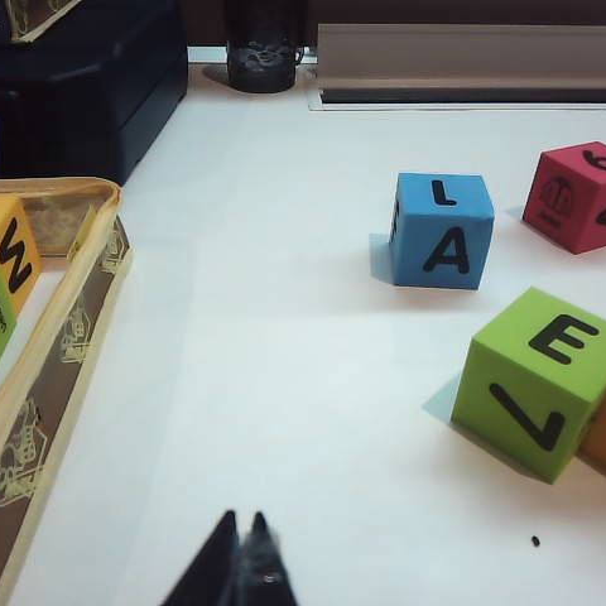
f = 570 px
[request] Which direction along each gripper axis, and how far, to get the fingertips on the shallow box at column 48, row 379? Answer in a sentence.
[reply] It's 9.8 cm left, 6.6 cm down and 13.2 cm forward in the gripper's frame.
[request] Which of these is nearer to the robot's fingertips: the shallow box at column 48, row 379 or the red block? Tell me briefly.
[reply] The shallow box is the closer one.
